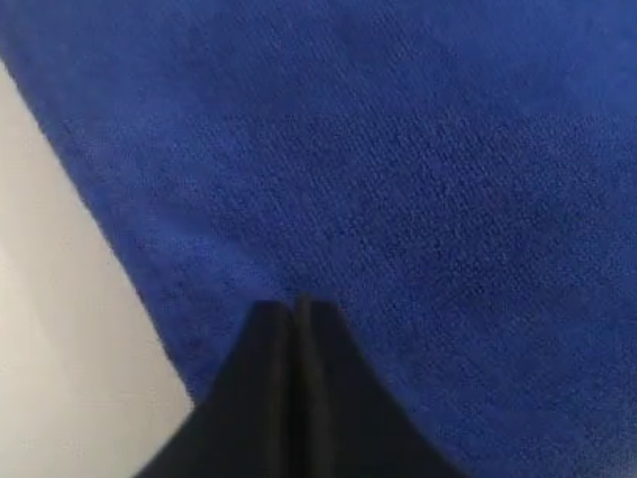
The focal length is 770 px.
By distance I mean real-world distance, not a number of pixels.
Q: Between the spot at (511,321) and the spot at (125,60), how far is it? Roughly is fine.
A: 9 centimeters
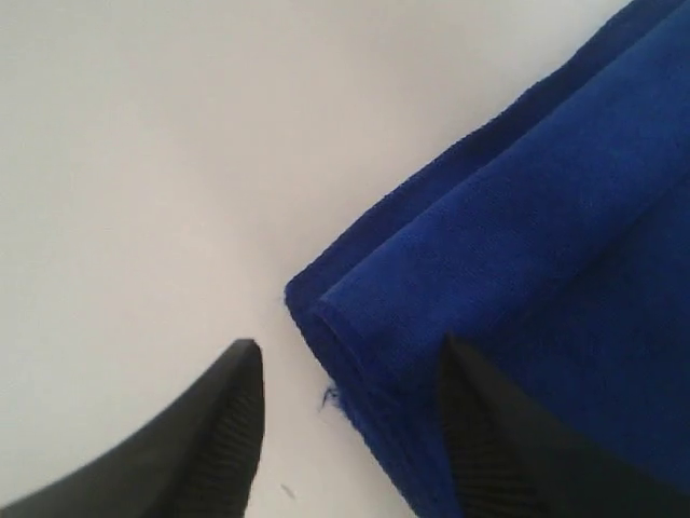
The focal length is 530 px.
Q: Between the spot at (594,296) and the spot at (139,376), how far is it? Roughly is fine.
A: 18 centimeters
